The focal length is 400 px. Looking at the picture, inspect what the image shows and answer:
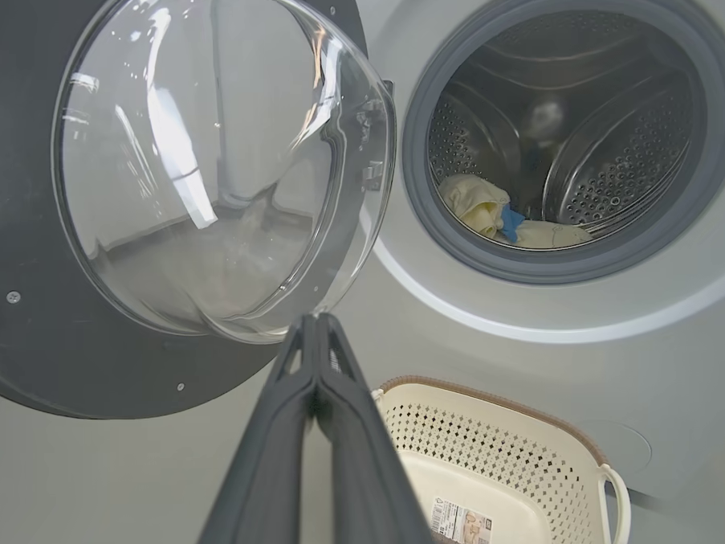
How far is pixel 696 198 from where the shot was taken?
0.424 metres

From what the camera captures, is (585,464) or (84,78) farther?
(585,464)

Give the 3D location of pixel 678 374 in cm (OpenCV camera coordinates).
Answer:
(37.4, 12.1, 49.6)

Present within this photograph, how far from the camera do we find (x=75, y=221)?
0.725 ft

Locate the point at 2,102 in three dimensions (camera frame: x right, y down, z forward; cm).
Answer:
(-18.1, -8.6, 17.1)

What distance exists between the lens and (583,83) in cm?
65.4

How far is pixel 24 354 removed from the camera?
21.9 centimetres

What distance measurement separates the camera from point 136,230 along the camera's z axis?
251 millimetres

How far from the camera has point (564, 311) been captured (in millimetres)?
536

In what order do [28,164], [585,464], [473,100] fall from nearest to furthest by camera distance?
[28,164], [585,464], [473,100]

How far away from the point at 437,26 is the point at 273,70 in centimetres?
24.9

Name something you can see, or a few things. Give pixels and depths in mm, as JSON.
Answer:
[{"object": "door", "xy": [3, 190], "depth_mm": 184}]

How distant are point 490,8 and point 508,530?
643 millimetres

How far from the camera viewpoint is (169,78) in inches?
9.12

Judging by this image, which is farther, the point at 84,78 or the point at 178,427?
the point at 178,427

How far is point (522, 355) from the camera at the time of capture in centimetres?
56.8

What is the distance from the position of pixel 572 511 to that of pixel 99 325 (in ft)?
1.907

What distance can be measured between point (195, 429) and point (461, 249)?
0.528 meters
